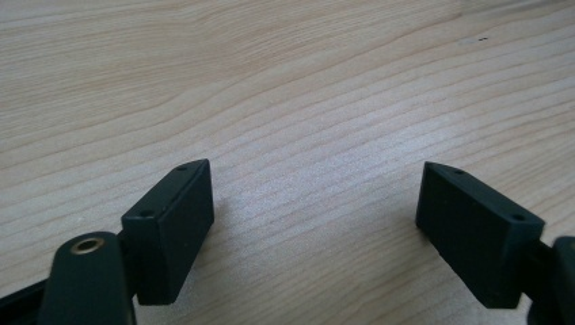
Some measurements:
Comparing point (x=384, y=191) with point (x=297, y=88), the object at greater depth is point (x=297, y=88).
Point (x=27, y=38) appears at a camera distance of 0.151 m.
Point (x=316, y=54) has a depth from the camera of 0.150 m.
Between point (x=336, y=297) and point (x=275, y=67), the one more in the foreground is point (x=336, y=297).
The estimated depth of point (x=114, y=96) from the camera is 0.134 m.
